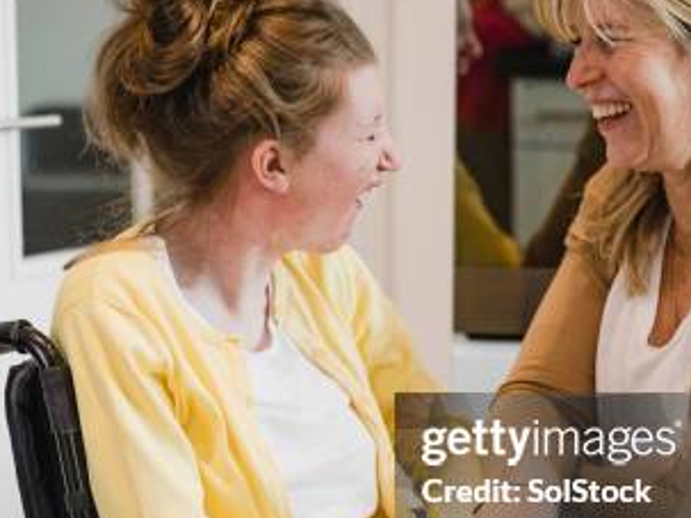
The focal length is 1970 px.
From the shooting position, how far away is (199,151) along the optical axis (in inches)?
57.4

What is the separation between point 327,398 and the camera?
5.01 feet

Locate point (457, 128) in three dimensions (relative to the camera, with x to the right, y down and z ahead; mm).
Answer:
(125, -145, 2212)

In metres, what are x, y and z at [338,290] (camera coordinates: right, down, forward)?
(-0.01, 0.03, 1.60)

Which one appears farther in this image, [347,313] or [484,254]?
[484,254]

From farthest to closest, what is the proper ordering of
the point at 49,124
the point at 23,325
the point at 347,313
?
the point at 49,124
the point at 347,313
the point at 23,325

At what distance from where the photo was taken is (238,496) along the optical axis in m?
1.42

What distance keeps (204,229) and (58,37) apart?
798mm

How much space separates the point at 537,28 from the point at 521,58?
0.04 m

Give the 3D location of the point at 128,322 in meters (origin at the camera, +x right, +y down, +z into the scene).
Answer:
(-0.15, 0.04, 1.37)

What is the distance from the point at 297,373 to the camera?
4.98ft

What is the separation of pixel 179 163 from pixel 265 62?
11 cm

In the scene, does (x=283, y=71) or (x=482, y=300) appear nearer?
(x=283, y=71)

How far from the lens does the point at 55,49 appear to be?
221 centimetres

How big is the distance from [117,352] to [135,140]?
0.19 m

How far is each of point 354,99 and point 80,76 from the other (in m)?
0.86

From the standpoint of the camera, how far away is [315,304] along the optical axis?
1571 millimetres

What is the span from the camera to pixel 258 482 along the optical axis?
1423 millimetres

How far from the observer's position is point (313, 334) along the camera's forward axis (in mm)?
1557

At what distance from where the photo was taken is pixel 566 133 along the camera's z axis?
2.16 meters

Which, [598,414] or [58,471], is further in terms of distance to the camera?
[598,414]

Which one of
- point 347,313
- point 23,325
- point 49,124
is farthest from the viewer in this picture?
point 49,124

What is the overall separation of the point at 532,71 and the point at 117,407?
3.10 feet
